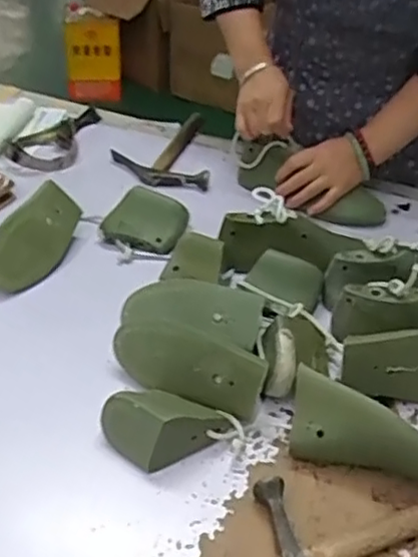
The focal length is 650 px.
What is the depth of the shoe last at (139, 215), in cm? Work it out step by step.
Edge pixels: (113, 208), (181, 236)
True size ≈ 9.7 cm
Size in the image = √((181 − 113)² + (236 − 208)²) = 74 px
Distance from the camera = focal length × true size / size in the image = 650 × 9.7 / 74 = 85.2 cm
